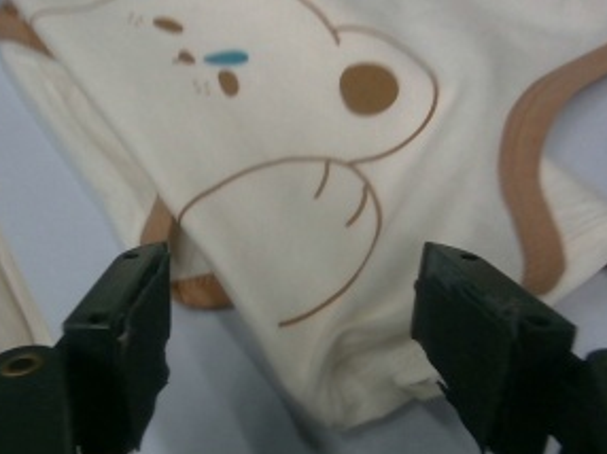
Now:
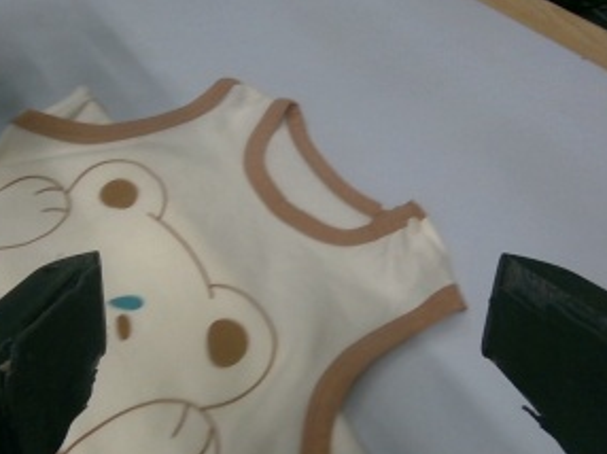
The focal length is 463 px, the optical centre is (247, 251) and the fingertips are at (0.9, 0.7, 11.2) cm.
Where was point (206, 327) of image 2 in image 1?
[338, 75]
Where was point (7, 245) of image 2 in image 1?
[66, 7]
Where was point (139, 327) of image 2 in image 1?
[248, 83]
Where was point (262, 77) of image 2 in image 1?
out of view
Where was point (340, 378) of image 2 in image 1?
[539, 111]
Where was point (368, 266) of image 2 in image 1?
out of view
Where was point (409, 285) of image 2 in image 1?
[605, 12]
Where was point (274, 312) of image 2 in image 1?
[426, 51]
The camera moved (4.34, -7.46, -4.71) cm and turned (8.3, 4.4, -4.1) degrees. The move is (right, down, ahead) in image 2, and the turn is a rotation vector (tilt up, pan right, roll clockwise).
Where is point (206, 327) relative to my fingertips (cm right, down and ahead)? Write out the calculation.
In image 1: (338, 75)
Lens distortion: small
Without the rotation = (338, 75) rotated by (-8.3, -4.4, 4.1) degrees = (308, 155)
Disparity in y = 155 - 327 = -172 px
Pixels from centre = 155 - 251 = -96 px
Depth = (focal length · move down - pixels from centre · move ahead) / disparity = (463 · (-7.46) - (-96) · (-4.71)) / (-172) = (-3453.98 - 452.16) / (-172) = -3906.14 / (-172) = 22.7 cm
Right of the camera = (x - centre x) · depth / focal length = (206 - 247) · 22.7 / 463 = -2.0 cm
Down from the camera = (y - centre y) · depth / focal length = (327 - 251) · 22.7 / 463 = 3.7 cm
Offset = (right, down, depth) - fingertips = (-2.0, 3.7, 22.7) - (0.9, 0.7, 11.2) = (-2.9, 3.0, 11.5) cm
Between the fingers? no
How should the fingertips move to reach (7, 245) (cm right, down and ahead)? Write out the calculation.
In image 1: (66, 7)
Lens distortion: small
Without the rotation = (66, 7) rotated by (-8.3, -4.4, 4.1) degrees = (52, 68)
Disparity in y = 68 - 245 = -177 px
Pixels from centre = 68 - 251 = -183 px
Depth = (focal length · move down - pixels from centre · move ahead) / disparity = (463 · (-7.46) - (-183) · (-4.71)) / (-177) = (-3453.98 - 861.93) / (-177) = -4315.91 / (-177) = 24.4 cm
Right of the camera = (x - centre x) · depth / focal length = (7 - 247) · 24.4 / 463 = -12.6 cm
Down from the camera = (y - centre y) · depth / focal length = (245 - 251) · 24.4 / 463 = -0.3 cm
Offset = (right, down, depth) - fingertips = (-12.6, -0.3, 24.4) - (0.9, 0.7, 11.2) = (-13.5, -1.0, 13.2) cm
Between the fingers? no
